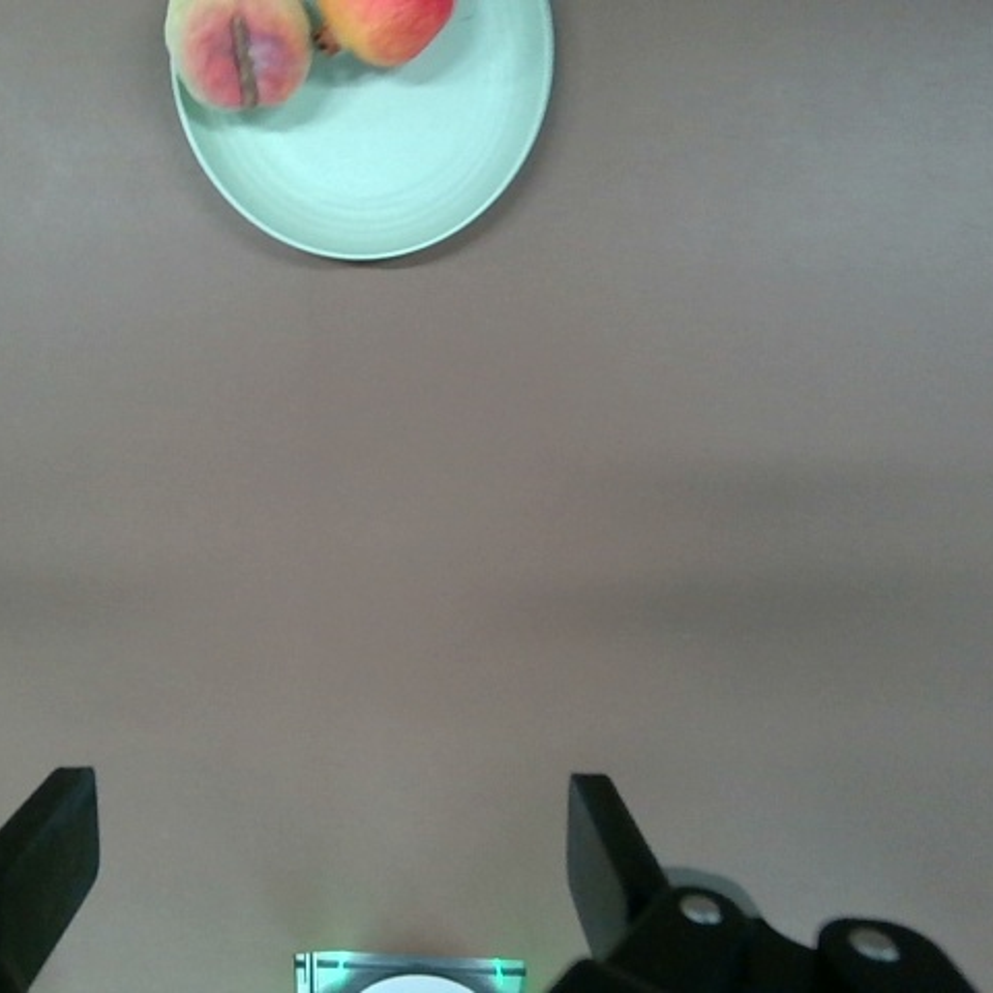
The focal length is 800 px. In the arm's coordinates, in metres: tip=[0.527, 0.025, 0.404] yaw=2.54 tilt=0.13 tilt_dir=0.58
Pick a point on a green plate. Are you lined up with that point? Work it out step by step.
Green plate: at (375, 164)
Going straight down, the gripper lands at: (399, 450)
Error right in the picture ≈ -0.013 m
Error up in the picture ≈ 0.184 m
Picture right, in the arm's axes = (cos(yaw), sin(yaw)) = (cos(2.54), sin(2.54)) = (-0.824, 0.566)
Picture up, in the arm's axes = (-sin(yaw), cos(yaw)) = (-0.566, -0.824)
Move = error right * picture right + error up * picture up = -0.013 * (-0.824, 0.566) + 0.184 * (-0.566, -0.824) = (-0.093, -0.159) m
Target = tip + move = (0.527, 0.025) + (-0.093, -0.159) = (0.434, -0.134) m
Distance to move = sqrt((-0.093)^2 + (-0.159)^2) = 0.184 m
Lined up (within 0.02 m)? 0.184 >= 0.02, so no
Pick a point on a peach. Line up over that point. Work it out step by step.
Peach: at (243, 52)
Going straight down, the gripper lands at: (399, 450)
Error right in the picture ≈ -0.084 m
Error up in the picture ≈ 0.235 m
Picture right, in the arm's axes = (cos(yaw), sin(yaw)) = (cos(2.54), sin(2.54)) = (-0.824, 0.566)
Picture up, in the arm's axes = (-sin(yaw), cos(yaw)) = (-0.566, -0.824)
Move = error right * picture right + error up * picture up = -0.084 * (-0.824, 0.566) + 0.235 * (-0.566, -0.824) = (-0.064, -0.241) m
Target = tip + move = (0.527, 0.025) + (-0.064, -0.241) = (0.463, -0.216) m
Distance to move = sqrt((-0.064)^2 + (-0.241)^2) = 0.249 m
Lined up before moving (within 0.02 m)? 0.249 >= 0.02, so no
